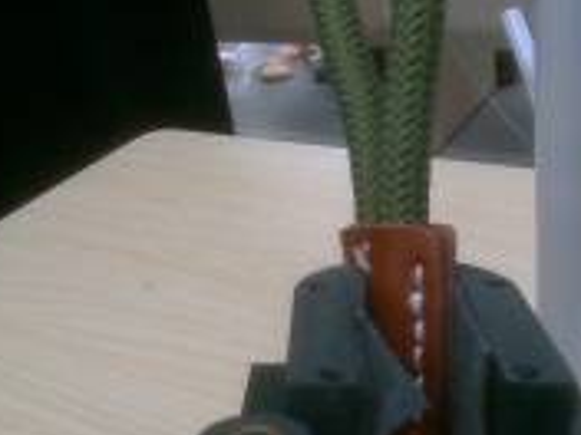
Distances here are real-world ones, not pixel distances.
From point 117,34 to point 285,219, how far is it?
0.856 meters

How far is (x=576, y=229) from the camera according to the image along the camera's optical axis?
22.4 cm

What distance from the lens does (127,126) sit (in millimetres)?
1295

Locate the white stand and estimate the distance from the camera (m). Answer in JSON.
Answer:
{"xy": [569, 93], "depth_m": 0.202}

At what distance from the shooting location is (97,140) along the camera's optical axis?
1259 millimetres

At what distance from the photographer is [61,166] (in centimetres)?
121.8

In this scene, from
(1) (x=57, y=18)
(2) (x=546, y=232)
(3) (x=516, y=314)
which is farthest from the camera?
(1) (x=57, y=18)

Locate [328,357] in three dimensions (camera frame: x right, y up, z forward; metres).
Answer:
(0.004, -0.016, 0.079)

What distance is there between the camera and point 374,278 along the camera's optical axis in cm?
9.6

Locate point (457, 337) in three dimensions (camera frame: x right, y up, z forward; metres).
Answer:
(0.022, -0.016, 0.091)

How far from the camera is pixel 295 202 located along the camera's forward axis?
1.660 ft

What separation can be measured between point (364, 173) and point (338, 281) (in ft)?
0.062

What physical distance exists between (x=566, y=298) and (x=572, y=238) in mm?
23

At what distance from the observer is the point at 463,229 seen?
0.434 m

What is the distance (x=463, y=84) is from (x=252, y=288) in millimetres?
1876

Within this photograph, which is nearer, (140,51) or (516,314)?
(516,314)

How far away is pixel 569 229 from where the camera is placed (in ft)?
0.735

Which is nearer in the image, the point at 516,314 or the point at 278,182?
the point at 516,314
